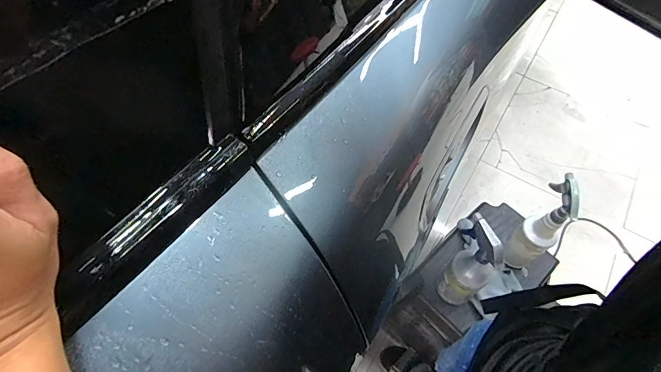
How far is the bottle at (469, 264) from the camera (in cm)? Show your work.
Edge pixels: (479, 213), (450, 304)
Real span ≈ 21.5 cm
Apparent span = √((479 - 450)² + (304 - 213)²) = 96 px
Focal length ≈ 390 px
Depth = focal length · real span / apparent span = 390 · 21.5 / 96 = 87.3 cm
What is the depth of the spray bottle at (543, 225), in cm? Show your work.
Edge pixels: (575, 179), (510, 267)
Real span ≈ 26.1 cm
Apparent span = √((575 - 510)² + (267 - 179)²) = 109 px
Depth = focal length · real span / apparent span = 390 · 26.1 / 109 = 93.4 cm
